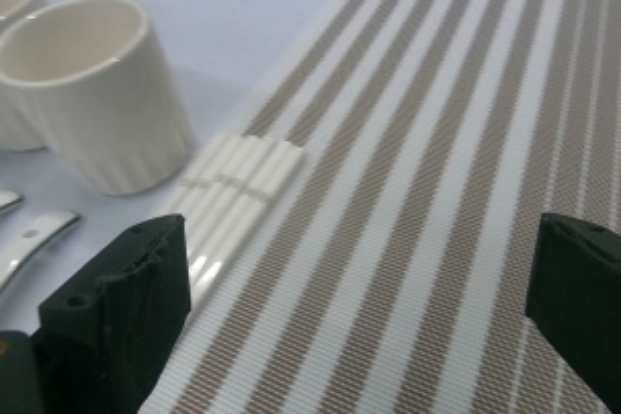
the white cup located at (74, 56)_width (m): 0.057
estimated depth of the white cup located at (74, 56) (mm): 203
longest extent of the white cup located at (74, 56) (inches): 3.4
